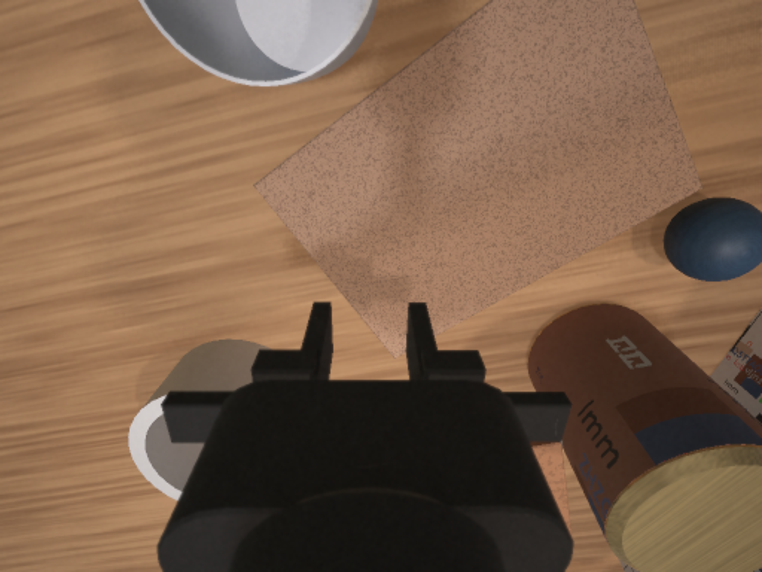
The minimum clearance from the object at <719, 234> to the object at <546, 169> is 1.3 cm.
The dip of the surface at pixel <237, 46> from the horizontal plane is 84 degrees.
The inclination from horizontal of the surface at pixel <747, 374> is 90 degrees.
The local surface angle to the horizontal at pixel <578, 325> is 90 degrees.
